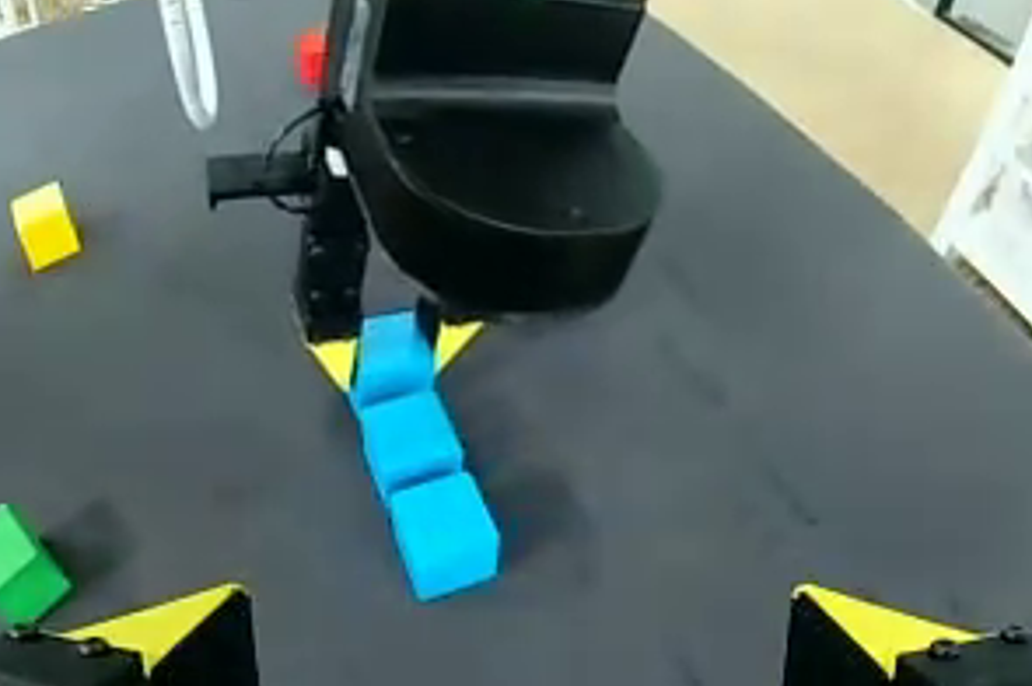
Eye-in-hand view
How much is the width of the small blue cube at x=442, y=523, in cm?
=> Maybe 3.2 cm.
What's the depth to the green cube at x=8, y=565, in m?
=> Depth: 0.201 m.
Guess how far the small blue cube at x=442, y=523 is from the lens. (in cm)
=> The camera is 23.8 cm from the small blue cube at x=442, y=523.
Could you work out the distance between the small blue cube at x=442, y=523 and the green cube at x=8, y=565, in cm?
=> That's roughly 16.1 cm.
